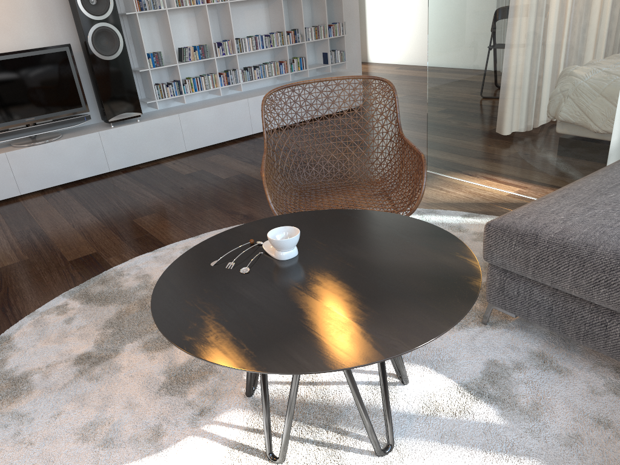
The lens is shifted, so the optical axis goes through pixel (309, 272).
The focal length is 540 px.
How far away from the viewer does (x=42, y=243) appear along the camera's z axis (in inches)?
119

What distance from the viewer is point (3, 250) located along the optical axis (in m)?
2.97

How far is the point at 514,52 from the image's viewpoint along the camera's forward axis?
269 cm

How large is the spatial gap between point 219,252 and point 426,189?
6.33ft

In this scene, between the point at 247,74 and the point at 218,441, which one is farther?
the point at 247,74

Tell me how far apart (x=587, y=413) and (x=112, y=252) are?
2.30m

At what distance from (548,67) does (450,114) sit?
662 mm

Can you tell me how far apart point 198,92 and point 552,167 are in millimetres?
3112

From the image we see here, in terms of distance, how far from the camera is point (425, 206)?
295cm

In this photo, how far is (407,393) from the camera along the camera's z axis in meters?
1.63

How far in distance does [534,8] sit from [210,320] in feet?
7.46

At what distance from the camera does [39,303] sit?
239 centimetres

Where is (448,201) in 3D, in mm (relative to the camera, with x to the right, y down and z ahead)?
(772, -394, 2974)

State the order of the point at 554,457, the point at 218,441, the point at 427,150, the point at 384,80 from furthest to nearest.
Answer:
the point at 427,150 → the point at 384,80 → the point at 218,441 → the point at 554,457

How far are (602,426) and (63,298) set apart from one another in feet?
7.01

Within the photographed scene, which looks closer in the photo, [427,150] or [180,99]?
[427,150]

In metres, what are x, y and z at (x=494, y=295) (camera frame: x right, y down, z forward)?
(0.63, 0.08, 1.82)

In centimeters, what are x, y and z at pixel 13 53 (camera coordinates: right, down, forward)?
(-201, -148, 362)

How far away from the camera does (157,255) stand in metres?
2.70

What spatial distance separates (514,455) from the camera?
139 centimetres

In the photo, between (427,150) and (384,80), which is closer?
(384,80)

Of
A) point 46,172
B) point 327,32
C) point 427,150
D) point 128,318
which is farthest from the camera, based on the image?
point 327,32

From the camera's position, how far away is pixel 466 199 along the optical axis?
117 inches
